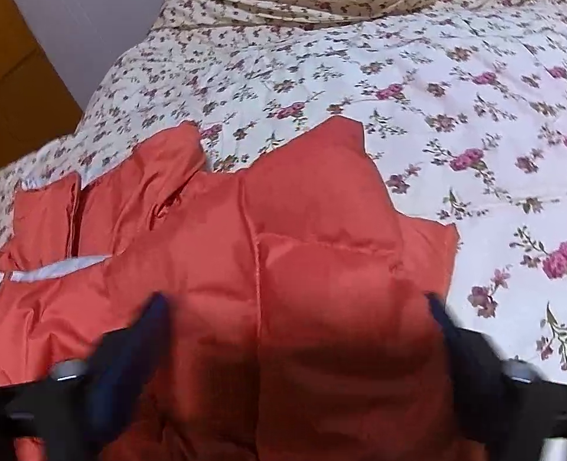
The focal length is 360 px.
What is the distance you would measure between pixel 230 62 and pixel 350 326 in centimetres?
64.4

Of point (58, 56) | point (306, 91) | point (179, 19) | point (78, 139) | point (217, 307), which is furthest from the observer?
point (58, 56)

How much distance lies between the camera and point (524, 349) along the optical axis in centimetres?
15.6

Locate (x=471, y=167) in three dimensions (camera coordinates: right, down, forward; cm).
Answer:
(14.1, -4.5, 24.4)

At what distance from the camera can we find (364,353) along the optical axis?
11.9 cm

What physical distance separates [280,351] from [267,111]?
306mm

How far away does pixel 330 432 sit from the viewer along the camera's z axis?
11.4 centimetres

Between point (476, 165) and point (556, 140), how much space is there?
80mm

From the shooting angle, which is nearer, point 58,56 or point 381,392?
point 381,392

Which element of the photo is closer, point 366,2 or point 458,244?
point 458,244

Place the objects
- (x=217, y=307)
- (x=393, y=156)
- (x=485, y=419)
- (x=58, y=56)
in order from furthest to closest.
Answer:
(x=58, y=56) > (x=393, y=156) > (x=217, y=307) > (x=485, y=419)

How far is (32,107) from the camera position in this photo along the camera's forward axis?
138.7 cm

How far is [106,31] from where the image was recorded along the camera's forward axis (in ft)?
4.39

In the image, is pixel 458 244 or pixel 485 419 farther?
pixel 458 244

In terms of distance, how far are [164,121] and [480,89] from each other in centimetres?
38.0

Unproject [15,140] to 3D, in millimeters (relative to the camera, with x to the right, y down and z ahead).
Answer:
(-1246, -386, 1308)

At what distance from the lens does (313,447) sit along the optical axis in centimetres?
11.4

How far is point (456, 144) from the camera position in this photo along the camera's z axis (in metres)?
0.26

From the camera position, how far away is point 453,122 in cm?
28.0

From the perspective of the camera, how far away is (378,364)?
11.7cm

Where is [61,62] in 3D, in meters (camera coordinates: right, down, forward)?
(-1.171, -0.845, 1.485)

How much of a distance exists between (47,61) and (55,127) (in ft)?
1.21

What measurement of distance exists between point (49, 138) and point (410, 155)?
1.82 meters
